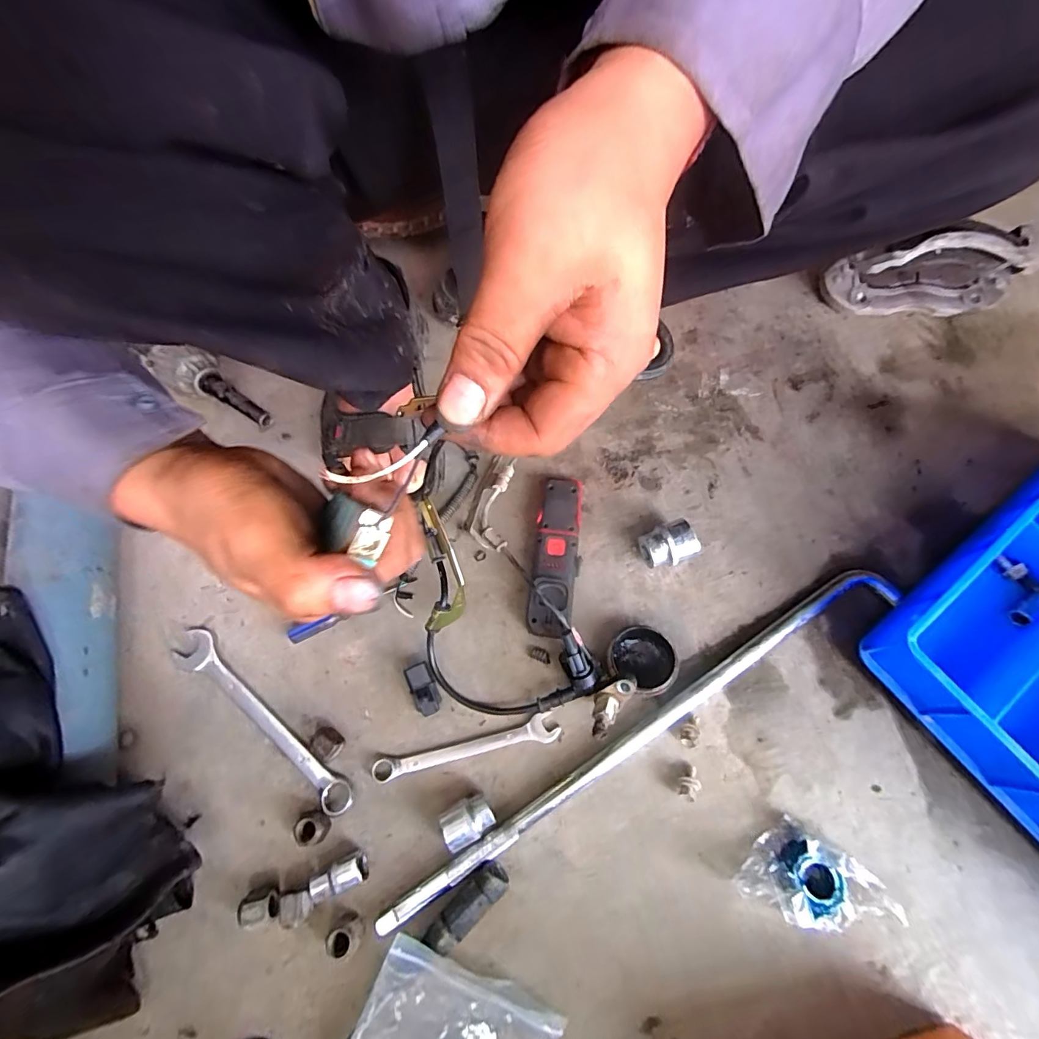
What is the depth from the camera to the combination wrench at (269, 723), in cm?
41.1
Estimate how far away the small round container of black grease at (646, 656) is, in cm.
41.5
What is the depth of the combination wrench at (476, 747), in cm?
40.2
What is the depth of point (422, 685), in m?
0.402
